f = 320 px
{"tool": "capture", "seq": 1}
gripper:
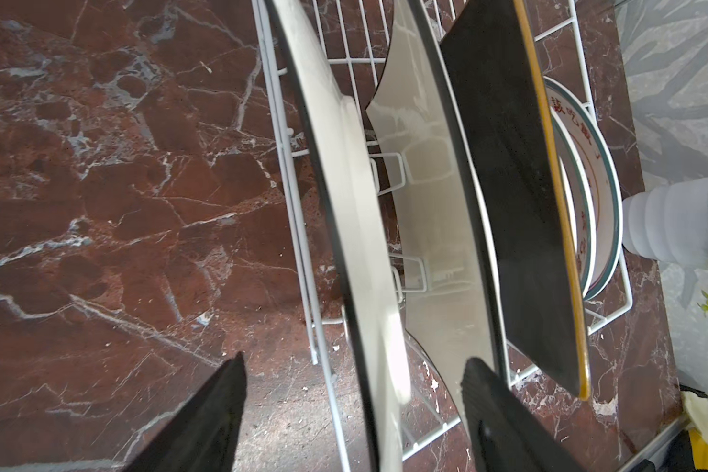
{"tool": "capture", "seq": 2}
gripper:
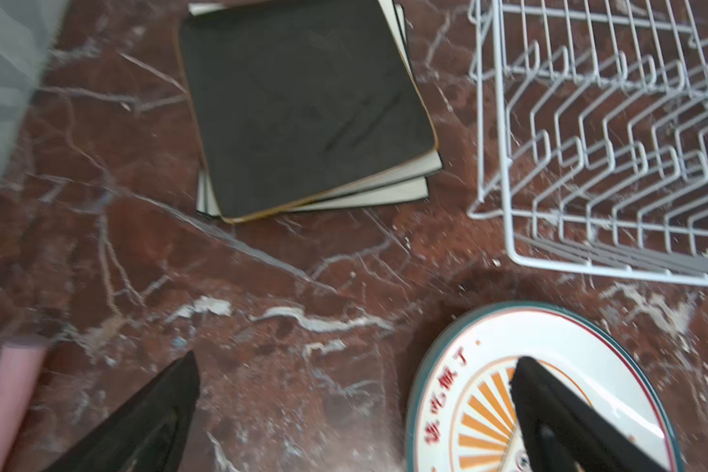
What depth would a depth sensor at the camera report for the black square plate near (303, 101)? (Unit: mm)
approximately 301 mm
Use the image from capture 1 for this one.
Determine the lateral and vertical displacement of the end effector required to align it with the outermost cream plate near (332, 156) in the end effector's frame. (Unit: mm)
left by 5 mm, up by 55 mm
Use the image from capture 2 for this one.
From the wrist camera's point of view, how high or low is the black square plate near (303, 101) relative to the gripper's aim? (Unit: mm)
up by 23 mm
